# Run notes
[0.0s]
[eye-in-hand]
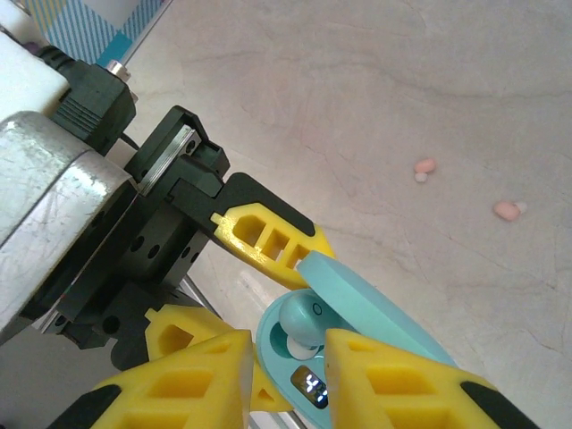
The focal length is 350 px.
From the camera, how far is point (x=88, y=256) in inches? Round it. About 5 inches.
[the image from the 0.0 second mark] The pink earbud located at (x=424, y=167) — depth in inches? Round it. About 14 inches.
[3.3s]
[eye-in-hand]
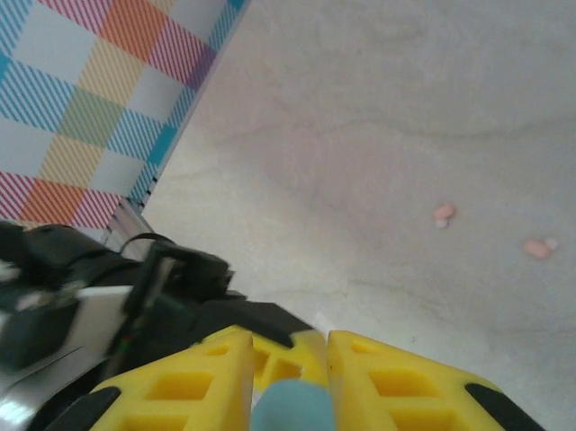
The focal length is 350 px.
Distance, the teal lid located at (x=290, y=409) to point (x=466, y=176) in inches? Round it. About 13 inches.
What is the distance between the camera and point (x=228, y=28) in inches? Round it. About 27 inches.
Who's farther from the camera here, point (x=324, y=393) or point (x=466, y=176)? Point (x=466, y=176).
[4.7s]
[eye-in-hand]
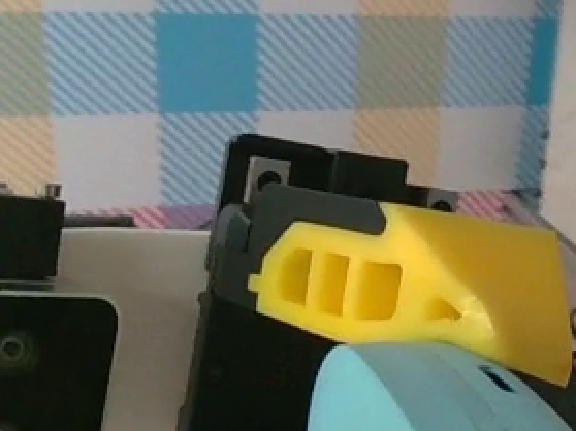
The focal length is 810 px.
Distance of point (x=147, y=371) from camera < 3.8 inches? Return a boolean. False
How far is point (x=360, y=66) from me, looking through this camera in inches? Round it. About 29 inches.
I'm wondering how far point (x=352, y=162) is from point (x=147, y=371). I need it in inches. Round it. About 3 inches.
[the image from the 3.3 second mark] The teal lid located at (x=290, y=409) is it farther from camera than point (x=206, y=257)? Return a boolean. False
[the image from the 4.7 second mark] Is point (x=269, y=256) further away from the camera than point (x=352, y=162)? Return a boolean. False
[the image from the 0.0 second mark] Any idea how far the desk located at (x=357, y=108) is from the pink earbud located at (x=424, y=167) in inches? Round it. About 4 inches.
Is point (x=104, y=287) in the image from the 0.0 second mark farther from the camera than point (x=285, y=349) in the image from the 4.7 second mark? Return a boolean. False
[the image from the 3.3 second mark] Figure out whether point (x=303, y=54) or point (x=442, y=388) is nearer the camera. Point (x=442, y=388).
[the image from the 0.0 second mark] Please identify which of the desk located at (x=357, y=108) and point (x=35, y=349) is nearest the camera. The desk located at (x=357, y=108).
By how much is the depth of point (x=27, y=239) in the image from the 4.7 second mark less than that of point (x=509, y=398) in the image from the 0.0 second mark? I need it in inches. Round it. 6 inches.
